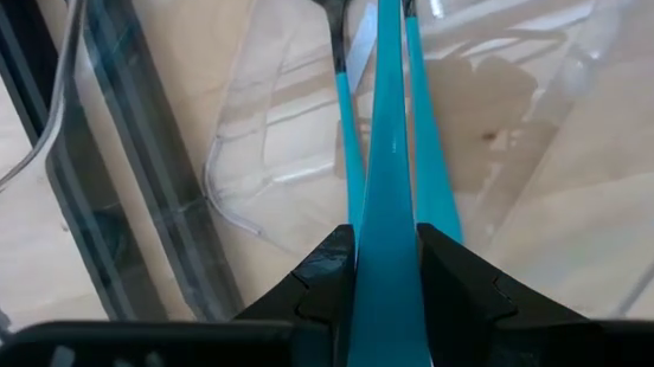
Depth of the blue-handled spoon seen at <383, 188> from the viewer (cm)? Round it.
9 cm from the camera.
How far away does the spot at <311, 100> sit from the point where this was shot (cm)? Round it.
About 19 cm from the camera.
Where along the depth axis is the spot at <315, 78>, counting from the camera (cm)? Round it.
I'd estimate 18 cm.
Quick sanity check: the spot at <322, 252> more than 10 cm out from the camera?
no
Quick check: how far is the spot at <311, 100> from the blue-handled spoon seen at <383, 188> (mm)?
105 mm
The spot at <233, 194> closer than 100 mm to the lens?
no
